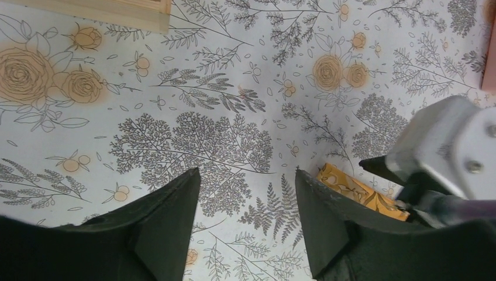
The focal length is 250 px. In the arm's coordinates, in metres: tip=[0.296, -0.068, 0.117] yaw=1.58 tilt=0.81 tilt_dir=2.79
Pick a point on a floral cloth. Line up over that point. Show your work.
Floral cloth: pixel (279, 85)
Going straight down, the gripper lands at: (209, 149)
Gap right in the image ≈ 0.075 m
Gap up in the image ≈ 0.064 m
Image right, in the arm's axes = (cos(yaw), sin(yaw)) = (cos(1.58), sin(1.58)) = (-0.009, 1.000)
Image up, in the arm's axes = (-sin(yaw), cos(yaw)) = (-1.000, -0.009)
Move = gap right * image right + gap up * image up = 0.075 * (-0.009, 1.000) + 0.064 * (-1.000, -0.009) = (-0.065, 0.074) m
Target = tip + move = (0.296, -0.068) + (-0.065, 0.074) = (0.231, 0.006) m
Length of the move = sqrt((-0.065)^2 + 0.074^2) = 0.098 m
Lined up before the move (within 0.02 m)? 0.098 >= 0.02, so no
